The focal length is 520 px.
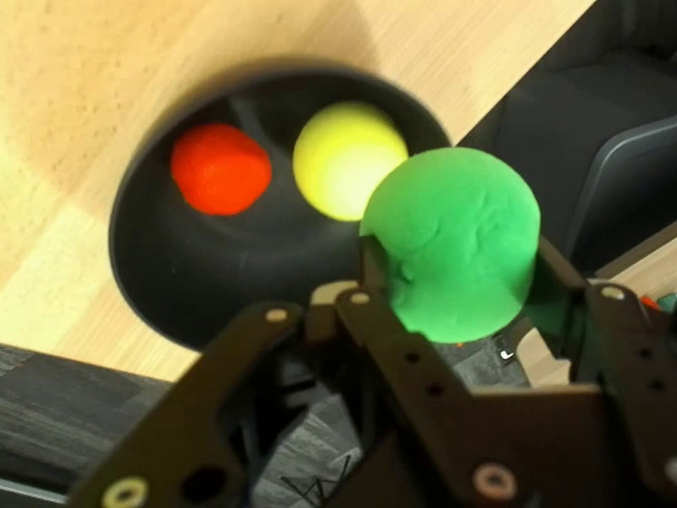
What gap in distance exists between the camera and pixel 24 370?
4.897ft

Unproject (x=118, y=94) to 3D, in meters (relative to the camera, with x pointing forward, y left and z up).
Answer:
(0.249, 0.101, 0.074)

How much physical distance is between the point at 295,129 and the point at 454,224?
0.161 metres

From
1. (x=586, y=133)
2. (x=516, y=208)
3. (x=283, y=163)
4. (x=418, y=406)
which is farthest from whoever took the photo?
(x=586, y=133)

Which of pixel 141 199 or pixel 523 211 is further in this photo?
pixel 141 199

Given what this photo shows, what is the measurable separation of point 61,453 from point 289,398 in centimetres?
199.3

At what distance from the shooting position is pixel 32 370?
1502mm

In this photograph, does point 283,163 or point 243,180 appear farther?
point 283,163

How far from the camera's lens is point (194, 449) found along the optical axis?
3.18 inches

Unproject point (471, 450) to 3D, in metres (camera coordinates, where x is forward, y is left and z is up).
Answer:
(0.071, -0.019, -0.028)

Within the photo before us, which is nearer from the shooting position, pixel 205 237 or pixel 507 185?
pixel 507 185

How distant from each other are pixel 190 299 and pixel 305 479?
2479mm

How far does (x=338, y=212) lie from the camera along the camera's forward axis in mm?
263

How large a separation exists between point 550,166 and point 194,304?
1.134 metres

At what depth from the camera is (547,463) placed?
76 mm

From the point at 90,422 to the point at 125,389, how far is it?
18.0cm

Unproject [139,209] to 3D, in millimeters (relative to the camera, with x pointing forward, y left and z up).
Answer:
(248, 92, 21)

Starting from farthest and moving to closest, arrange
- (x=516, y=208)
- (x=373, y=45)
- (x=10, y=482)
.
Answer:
(x=10, y=482) > (x=373, y=45) > (x=516, y=208)

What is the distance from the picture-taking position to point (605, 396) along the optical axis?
8.9 cm

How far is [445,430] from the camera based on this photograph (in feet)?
0.246

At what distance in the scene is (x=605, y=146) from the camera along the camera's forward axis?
3.418ft

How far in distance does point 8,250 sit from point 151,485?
25.7 cm

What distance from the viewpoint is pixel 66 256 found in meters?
0.296
